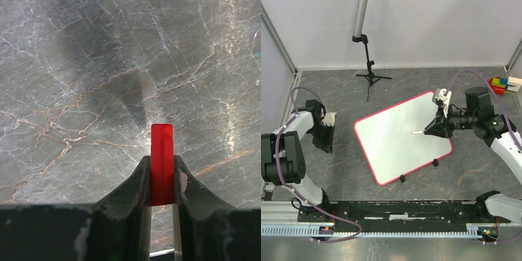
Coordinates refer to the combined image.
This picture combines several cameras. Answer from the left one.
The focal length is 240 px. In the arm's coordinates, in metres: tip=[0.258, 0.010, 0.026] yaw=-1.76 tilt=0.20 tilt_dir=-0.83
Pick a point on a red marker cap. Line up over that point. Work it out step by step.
Red marker cap: pixel (161, 157)
Where the gripper would land: (159, 140)
Error right in the image ≈ -0.003 m
Error up in the image ≈ 0.029 m, after correcting for the viewing angle (in raw pixels, the point is below the landing spot)
Image right, in the arm's axes = (cos(yaw), sin(yaw)) = (cos(-1.76), sin(-1.76)) = (-0.188, -0.982)
Image up, in the arm's axes = (-sin(yaw), cos(yaw)) = (0.982, -0.188)
Move = error right × image right + error up × image up = -0.003 × (-0.188, -0.982) + 0.029 × (0.982, -0.188) = (0.029, -0.003) m
Goal = tip + move = (0.258, 0.010) + (0.029, -0.003) = (0.287, 0.007) m
Distance to move = √(0.029² + (-0.003)²) = 0.029 m
Already lined up (within 0.02 m)? 0.029 ≥ 0.02, so no
